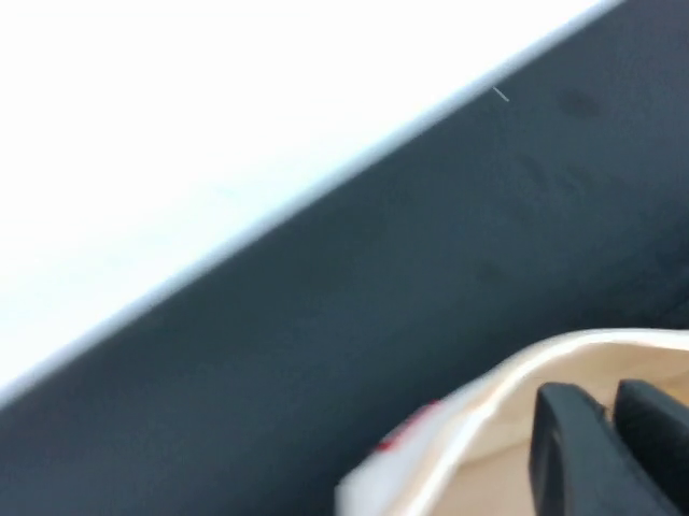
The spot at pixel (368, 71) further away than the spot at pixel (289, 475)?
[a] Yes
[b] No
a
What depth does the camera see the spot at pixel (238, 389) at?
[a] 35 cm
[b] 20 cm
a
So how far away from us is the spot at pixel (390, 187) in this picture?
[a] 65 cm
[b] 110 cm
[c] 38 cm
c
Distance, the spot at pixel (193, 146) to the spot at pixel (277, 196)?
[a] 11 cm
[b] 5 cm
b
At what distance from the camera does the spot at pixel (193, 146) appear?
[a] 37 cm
[b] 13 cm
[c] 8 cm
[d] 22 cm
a
